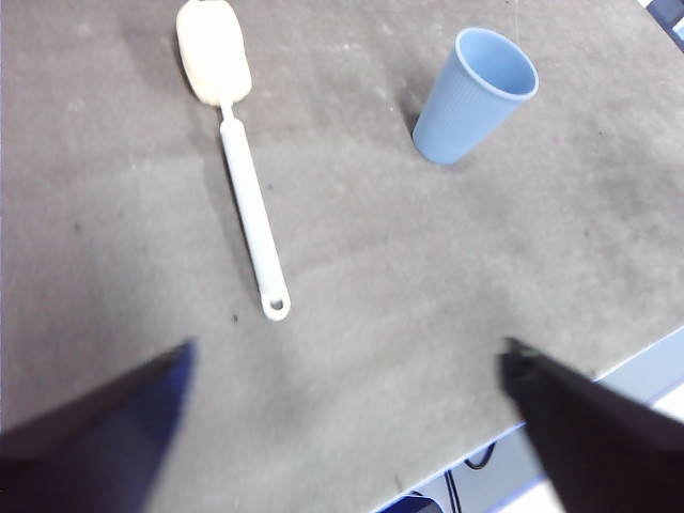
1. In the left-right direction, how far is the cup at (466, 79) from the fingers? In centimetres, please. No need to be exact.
right by 10cm
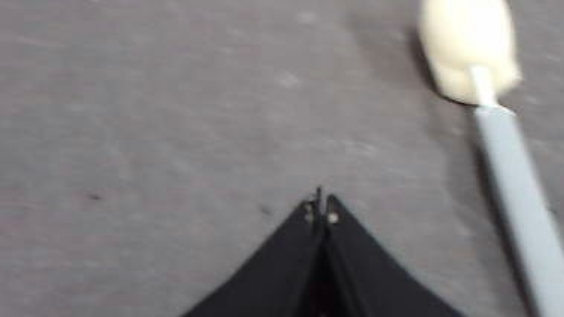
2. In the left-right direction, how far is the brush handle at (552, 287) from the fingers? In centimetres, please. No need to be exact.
right by 10cm
